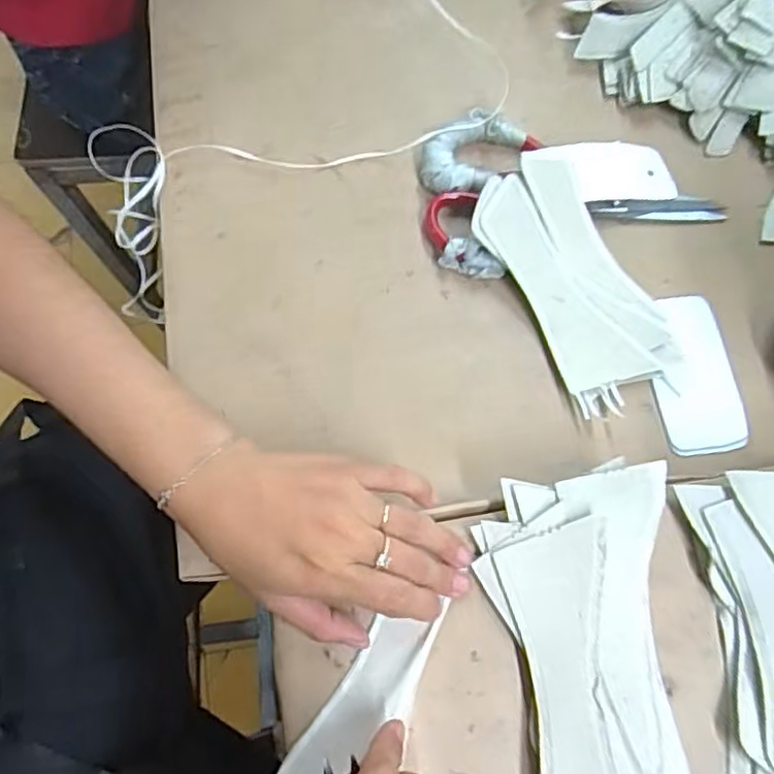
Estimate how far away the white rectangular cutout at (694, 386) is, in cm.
44.0
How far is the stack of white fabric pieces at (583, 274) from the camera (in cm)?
43.7
